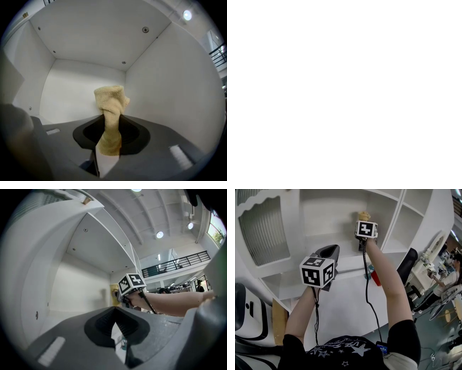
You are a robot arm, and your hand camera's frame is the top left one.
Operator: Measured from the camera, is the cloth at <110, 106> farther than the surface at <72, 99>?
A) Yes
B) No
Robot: B
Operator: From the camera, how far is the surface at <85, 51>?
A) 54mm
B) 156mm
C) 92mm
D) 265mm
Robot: B
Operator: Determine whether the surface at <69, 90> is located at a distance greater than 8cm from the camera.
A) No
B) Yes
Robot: B
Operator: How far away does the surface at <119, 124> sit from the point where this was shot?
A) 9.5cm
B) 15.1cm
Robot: A
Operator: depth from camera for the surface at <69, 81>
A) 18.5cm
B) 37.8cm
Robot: A
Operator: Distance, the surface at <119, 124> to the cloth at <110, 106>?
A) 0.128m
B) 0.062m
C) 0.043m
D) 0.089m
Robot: C
